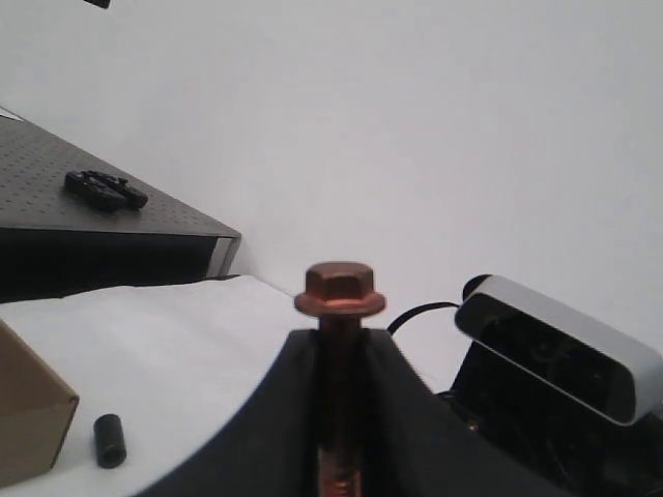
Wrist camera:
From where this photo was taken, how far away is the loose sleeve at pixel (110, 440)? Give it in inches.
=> 13.3 inches
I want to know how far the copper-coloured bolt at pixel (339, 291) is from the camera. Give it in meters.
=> 0.111 meters
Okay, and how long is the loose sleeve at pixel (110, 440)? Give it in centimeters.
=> 3.8 centimeters
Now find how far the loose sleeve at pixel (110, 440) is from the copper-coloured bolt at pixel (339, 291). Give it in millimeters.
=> 299 millimeters
